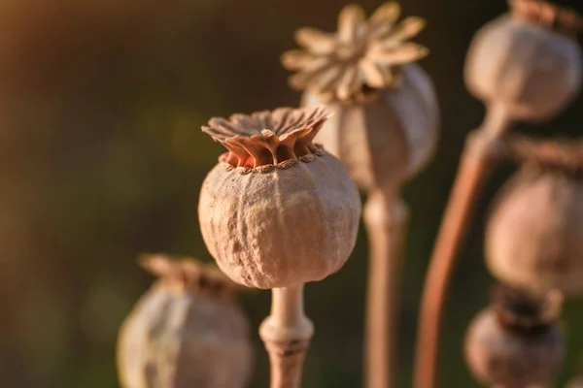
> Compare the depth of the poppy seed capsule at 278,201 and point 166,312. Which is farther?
Point 166,312 sits farther back.
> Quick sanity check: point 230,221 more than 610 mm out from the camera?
No.
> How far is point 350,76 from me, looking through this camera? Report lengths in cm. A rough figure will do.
About 35 cm from the camera.
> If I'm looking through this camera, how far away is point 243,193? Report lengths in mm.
It's 286 mm away.
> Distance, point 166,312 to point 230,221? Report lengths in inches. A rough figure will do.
It's about 4 in.
